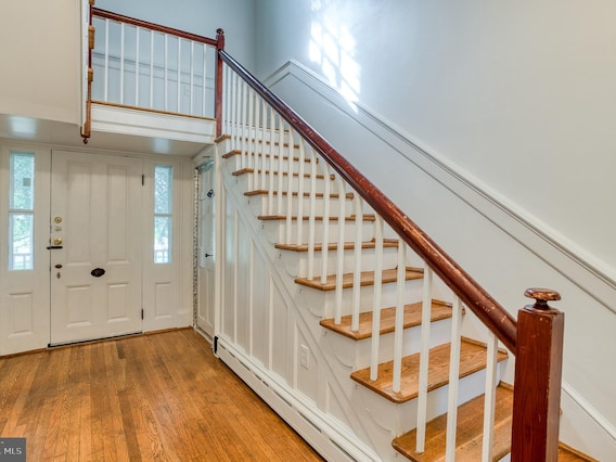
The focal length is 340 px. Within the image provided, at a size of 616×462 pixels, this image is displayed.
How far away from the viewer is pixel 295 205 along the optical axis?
7.57 feet

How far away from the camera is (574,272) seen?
1616 millimetres

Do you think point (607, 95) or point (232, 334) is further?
point (232, 334)

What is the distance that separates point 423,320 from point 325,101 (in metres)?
2.40

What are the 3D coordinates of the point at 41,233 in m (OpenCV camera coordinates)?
(-2.55, 0.03, 3.14)

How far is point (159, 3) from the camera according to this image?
381cm

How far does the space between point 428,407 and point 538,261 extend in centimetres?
92

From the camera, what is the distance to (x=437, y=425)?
4.95ft

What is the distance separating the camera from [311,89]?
3.28 metres

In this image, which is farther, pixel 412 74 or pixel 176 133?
pixel 176 133

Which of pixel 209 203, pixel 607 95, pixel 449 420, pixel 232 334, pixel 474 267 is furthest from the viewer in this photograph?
pixel 209 203

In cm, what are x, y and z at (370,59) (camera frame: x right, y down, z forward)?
(49, -135, 266)

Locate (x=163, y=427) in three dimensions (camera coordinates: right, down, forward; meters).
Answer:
(-0.88, 1.19, 2.01)

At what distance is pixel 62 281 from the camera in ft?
10.7

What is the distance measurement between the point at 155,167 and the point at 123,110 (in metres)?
1.04

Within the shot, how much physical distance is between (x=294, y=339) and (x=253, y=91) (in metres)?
1.80

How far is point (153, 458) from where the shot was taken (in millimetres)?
1749

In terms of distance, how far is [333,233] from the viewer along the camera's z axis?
90.2 inches

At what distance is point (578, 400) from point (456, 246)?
921 millimetres

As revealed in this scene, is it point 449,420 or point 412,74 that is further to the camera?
point 412,74

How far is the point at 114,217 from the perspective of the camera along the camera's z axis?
347 cm

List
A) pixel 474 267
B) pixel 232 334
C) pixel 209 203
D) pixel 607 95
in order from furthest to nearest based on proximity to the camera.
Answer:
pixel 209 203 → pixel 232 334 → pixel 474 267 → pixel 607 95

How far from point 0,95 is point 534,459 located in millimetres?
3232
